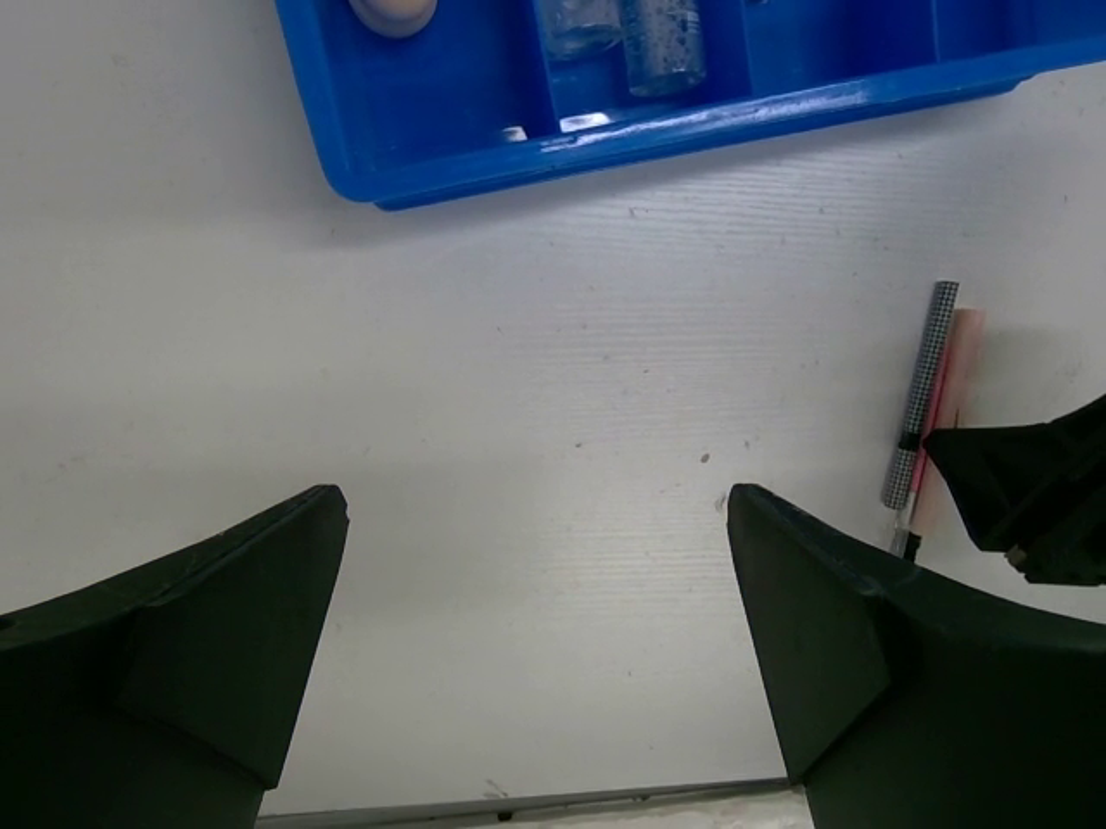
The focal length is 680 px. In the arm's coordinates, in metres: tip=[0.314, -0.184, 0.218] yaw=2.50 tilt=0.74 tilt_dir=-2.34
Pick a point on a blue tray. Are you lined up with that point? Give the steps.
Blue tray: pixel (458, 111)
Spot straight below the gripper: (501, 394)
Gap right in the image ≈ -0.019 m
Gap up in the image ≈ 0.137 m
Image right, in the arm's axes = (cos(yaw), sin(yaw)) = (cos(2.50), sin(2.50)) = (-0.801, 0.598)
Image up, in the arm's axes = (-sin(yaw), cos(yaw)) = (-0.598, -0.801)
Move = gap right × image right + gap up × image up = -0.019 × (-0.801, 0.598) + 0.137 × (-0.598, -0.801) = (-0.067, -0.121) m
New position = tip + move = (0.314, -0.184) + (-0.067, -0.121) = (0.247, -0.305) m
Distance to move = √((-0.067)² + (-0.121)²) = 0.138 m
Lined up (within 0.02 m)? 0.138 ≥ 0.02, so no
